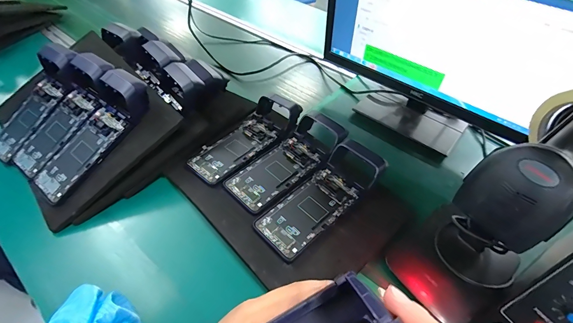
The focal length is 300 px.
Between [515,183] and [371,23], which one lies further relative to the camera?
[371,23]

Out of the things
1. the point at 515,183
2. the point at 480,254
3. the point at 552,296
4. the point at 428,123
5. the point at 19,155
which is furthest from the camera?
the point at 428,123

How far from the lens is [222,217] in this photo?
1.436ft

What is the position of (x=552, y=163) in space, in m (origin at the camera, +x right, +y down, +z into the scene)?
(0.192, 0.002, 0.215)

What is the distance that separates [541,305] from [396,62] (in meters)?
0.428

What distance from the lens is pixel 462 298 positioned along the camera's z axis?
0.367 metres

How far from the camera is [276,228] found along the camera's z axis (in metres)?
0.415

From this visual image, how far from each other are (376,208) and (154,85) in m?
0.444

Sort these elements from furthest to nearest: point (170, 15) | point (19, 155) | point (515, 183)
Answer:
1. point (170, 15)
2. point (19, 155)
3. point (515, 183)

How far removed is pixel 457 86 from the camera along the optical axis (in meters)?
0.518

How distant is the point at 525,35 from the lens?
41.6 centimetres

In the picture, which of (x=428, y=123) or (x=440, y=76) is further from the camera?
(x=428, y=123)

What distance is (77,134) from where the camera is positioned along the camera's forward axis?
0.484m

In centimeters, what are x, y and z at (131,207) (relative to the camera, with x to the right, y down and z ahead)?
(-25.0, 7.4, 47.9)

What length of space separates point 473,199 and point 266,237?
0.254 m

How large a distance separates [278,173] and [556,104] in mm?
350

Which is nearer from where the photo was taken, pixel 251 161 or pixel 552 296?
pixel 552 296

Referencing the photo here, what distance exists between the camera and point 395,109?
26.58 inches

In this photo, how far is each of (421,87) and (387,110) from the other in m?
0.123

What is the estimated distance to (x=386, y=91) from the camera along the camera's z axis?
68.2cm

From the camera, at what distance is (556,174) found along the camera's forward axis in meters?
0.212

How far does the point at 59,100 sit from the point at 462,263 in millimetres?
692

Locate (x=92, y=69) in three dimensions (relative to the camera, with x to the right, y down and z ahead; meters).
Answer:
(-0.317, -0.151, 0.487)
